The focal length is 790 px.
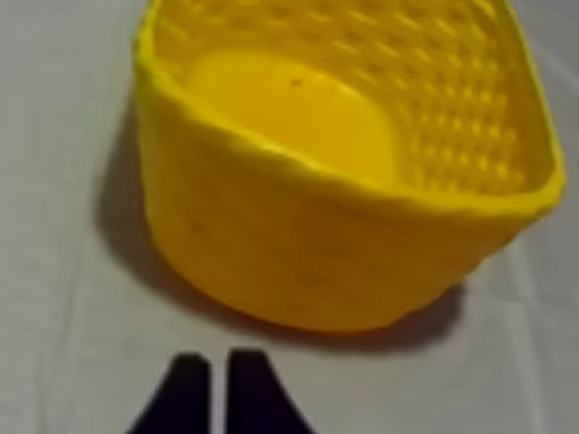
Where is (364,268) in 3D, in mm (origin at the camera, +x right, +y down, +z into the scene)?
(28, 19, 289)

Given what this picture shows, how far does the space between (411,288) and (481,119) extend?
0.120 m

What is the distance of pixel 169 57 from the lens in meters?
0.370

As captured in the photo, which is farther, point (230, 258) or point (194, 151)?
point (230, 258)

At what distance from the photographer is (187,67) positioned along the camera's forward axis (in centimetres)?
41.4

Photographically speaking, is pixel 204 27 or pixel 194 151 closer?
pixel 194 151

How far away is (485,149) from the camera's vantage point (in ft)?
1.212

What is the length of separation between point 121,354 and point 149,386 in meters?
0.017

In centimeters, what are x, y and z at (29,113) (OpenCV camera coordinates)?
(-12.7, -5.0, 36.5)

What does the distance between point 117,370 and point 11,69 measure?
179mm

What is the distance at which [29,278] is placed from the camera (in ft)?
1.004

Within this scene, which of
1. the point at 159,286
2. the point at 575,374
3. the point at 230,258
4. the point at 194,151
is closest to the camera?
the point at 194,151

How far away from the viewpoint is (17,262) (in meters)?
0.309

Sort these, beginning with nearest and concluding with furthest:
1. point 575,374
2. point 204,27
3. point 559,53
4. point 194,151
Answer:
point 194,151, point 575,374, point 204,27, point 559,53

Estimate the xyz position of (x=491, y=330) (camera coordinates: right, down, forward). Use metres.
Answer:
(0.101, 0.057, 0.381)

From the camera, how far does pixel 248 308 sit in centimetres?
32.1

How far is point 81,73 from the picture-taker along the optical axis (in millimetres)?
397

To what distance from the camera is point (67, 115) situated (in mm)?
374

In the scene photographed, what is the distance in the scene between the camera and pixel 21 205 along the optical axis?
0.328 meters

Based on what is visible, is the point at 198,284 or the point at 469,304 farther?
the point at 469,304

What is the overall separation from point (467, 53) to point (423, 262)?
17.1 centimetres

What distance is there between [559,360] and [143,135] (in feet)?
0.796

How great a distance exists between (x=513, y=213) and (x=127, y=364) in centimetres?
15.6
